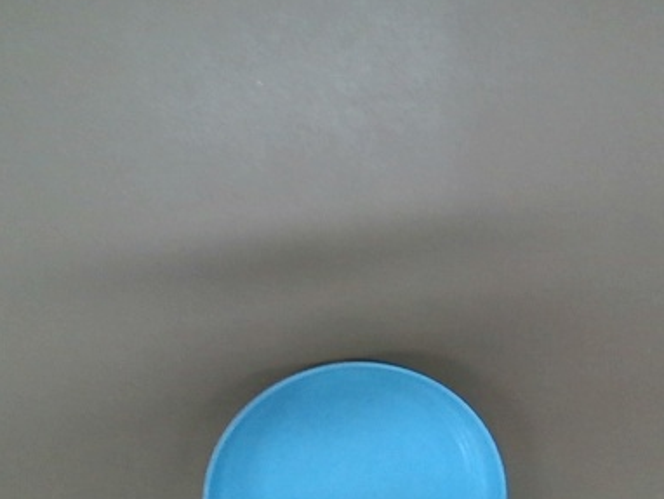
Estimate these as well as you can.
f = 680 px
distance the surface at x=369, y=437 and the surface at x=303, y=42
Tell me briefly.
The surface at x=369, y=437 and the surface at x=303, y=42 sit about 25.5 cm from each other.
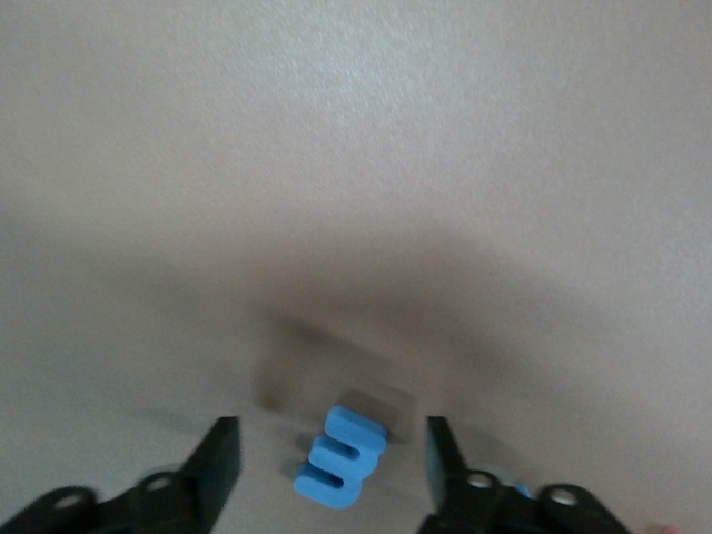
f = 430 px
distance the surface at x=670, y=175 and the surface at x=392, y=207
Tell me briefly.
The surface at x=670, y=175 and the surface at x=392, y=207 sit about 9.0 cm from each other.
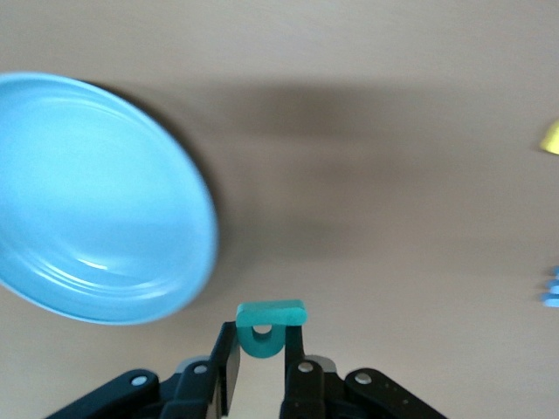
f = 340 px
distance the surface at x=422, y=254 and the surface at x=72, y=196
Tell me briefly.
The surface at x=422, y=254 and the surface at x=72, y=196 sit about 27.2 cm from each other.
